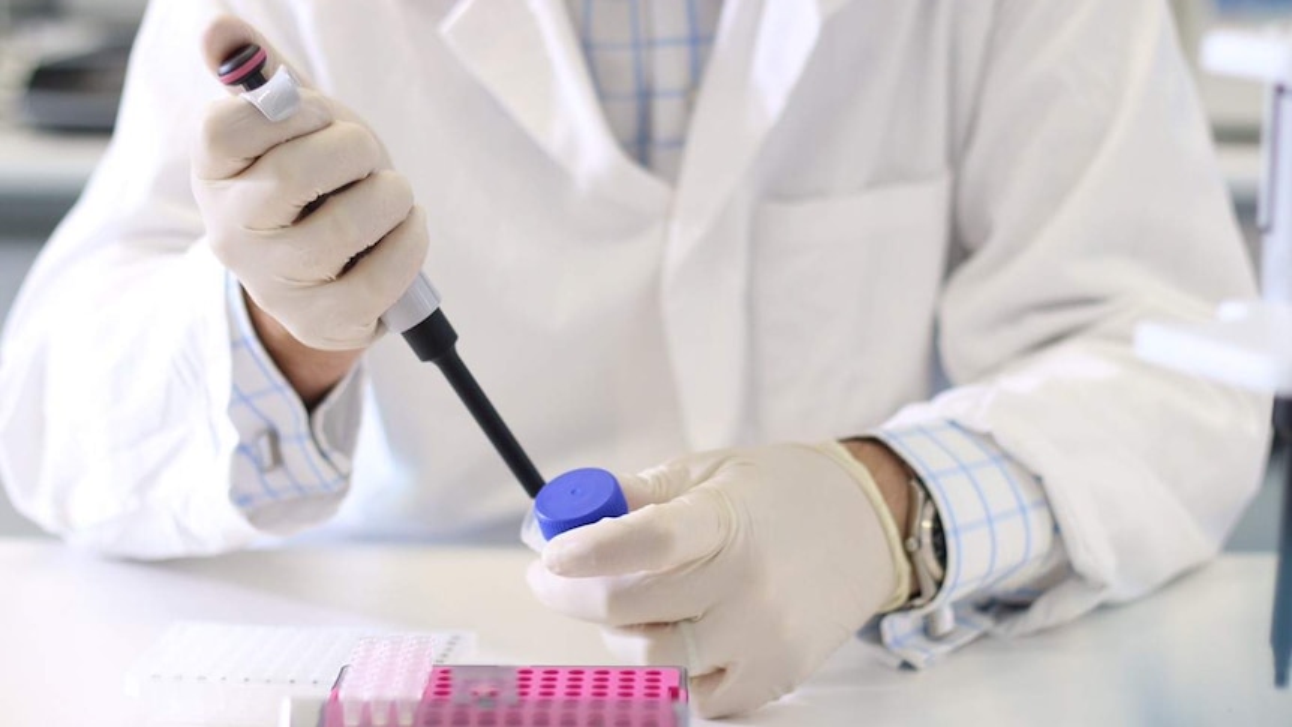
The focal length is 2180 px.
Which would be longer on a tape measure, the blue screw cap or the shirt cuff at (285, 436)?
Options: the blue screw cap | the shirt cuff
the shirt cuff
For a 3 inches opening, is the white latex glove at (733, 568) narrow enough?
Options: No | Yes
No
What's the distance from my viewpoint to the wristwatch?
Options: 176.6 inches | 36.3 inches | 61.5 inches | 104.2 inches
36.3 inches
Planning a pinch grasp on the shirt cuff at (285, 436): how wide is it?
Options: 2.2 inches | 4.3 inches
2.2 inches
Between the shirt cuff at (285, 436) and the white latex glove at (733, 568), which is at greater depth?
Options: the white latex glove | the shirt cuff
the shirt cuff
